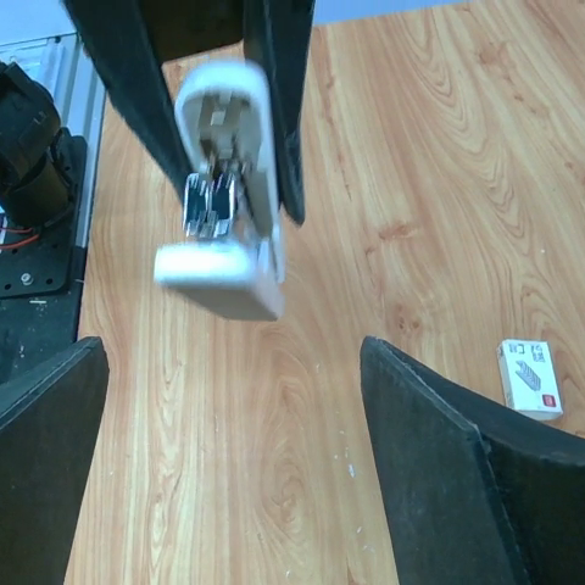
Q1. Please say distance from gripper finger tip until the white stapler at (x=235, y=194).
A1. Something like 1.9 in.

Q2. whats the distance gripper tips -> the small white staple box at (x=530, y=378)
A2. My estimate: 11.9 in.

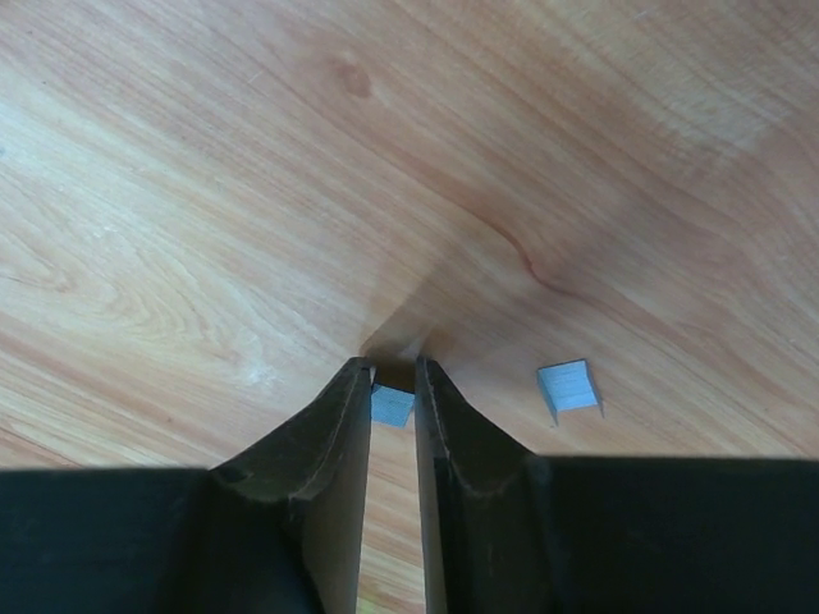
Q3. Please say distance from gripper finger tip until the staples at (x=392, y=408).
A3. Something like 0.6 in.

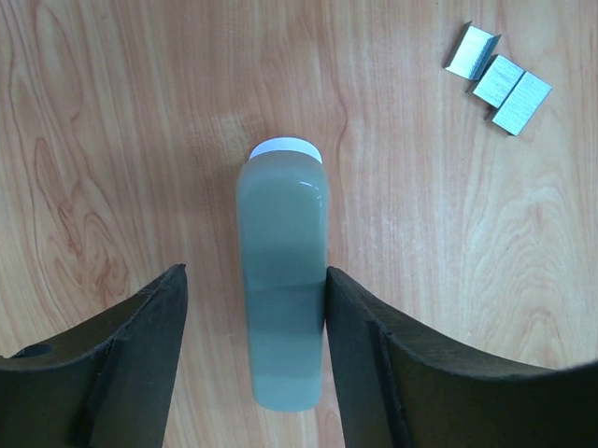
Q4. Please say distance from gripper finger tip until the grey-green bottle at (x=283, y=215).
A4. Something like 1.3 in.

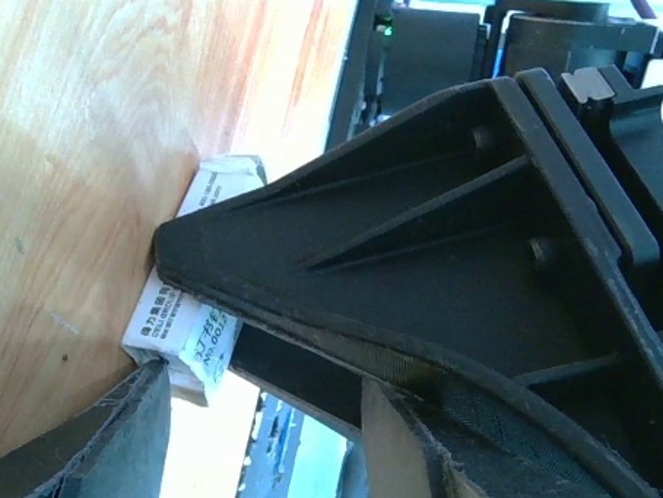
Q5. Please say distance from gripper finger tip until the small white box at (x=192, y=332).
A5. Something like 0.8 in.

